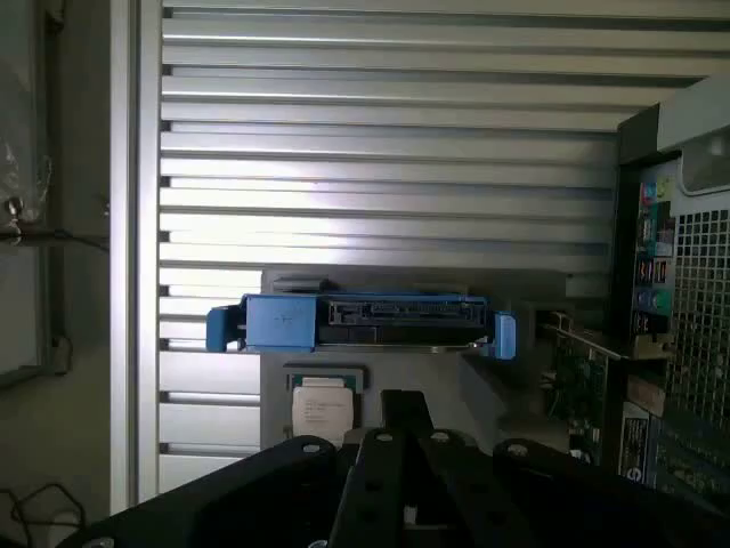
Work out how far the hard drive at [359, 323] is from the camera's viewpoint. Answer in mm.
172 mm
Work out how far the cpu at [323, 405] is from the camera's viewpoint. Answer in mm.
311 mm
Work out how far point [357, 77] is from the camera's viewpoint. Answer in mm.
317 mm
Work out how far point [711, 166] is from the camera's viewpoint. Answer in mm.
235 mm
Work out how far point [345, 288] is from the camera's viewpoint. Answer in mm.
324 mm
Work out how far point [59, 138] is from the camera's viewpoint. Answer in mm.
1142 mm
